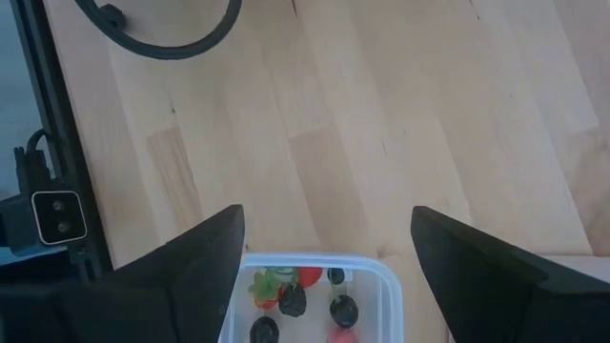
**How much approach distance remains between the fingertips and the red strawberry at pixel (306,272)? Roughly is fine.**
I'd say 0.12 meters.

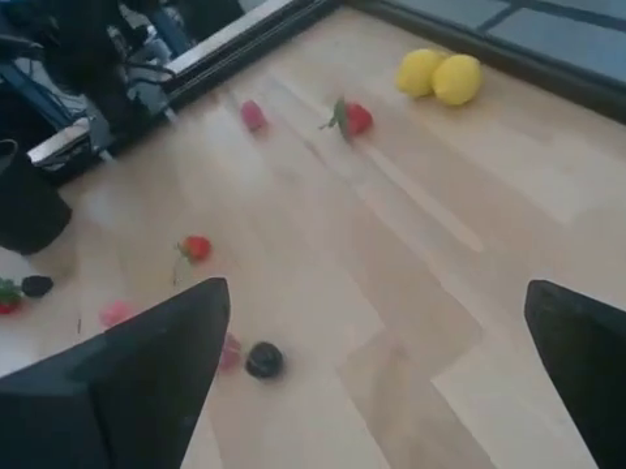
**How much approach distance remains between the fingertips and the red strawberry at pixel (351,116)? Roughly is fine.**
I'd say 0.34 meters.

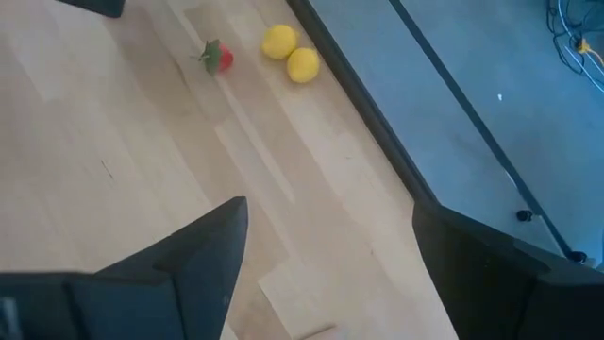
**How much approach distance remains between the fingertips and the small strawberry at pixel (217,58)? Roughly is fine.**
I'd say 0.31 meters.

